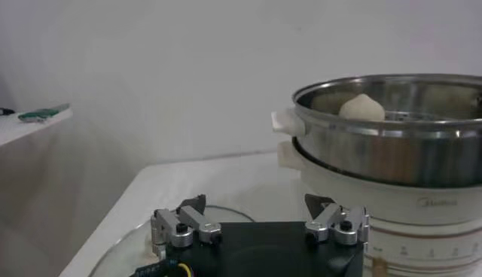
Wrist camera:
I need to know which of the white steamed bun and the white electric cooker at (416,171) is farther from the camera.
the white steamed bun
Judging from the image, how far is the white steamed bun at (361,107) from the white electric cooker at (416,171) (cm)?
19 centimetres
